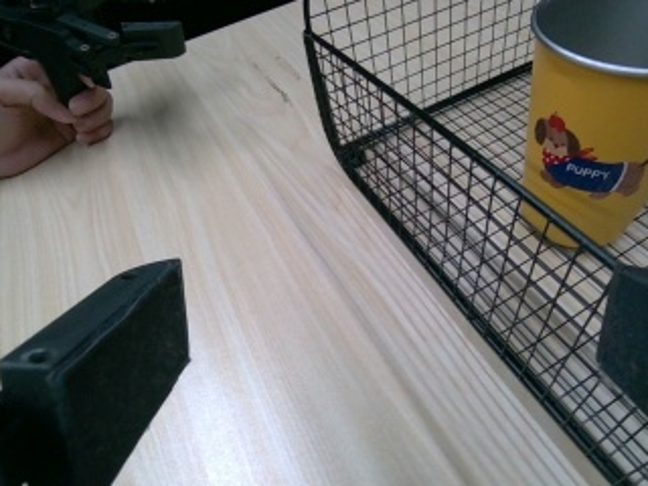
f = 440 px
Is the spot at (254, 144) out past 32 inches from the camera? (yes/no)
no
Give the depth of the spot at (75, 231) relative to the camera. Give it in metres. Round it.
roughly 0.34 metres
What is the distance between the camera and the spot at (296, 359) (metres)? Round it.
roughly 0.24 metres
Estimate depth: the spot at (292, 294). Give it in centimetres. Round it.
roughly 26 centimetres
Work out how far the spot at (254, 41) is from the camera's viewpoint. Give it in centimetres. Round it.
roughly 49 centimetres
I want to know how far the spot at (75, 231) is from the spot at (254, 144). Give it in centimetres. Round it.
roughly 15 centimetres
